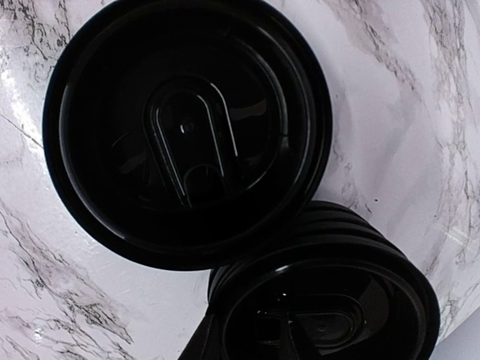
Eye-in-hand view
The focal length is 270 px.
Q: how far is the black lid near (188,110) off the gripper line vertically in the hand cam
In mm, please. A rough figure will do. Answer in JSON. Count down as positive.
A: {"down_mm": -73}
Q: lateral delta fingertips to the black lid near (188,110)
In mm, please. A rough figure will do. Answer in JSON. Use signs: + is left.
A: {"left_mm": 20}
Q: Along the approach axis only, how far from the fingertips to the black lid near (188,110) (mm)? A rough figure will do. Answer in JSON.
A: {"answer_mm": 29}
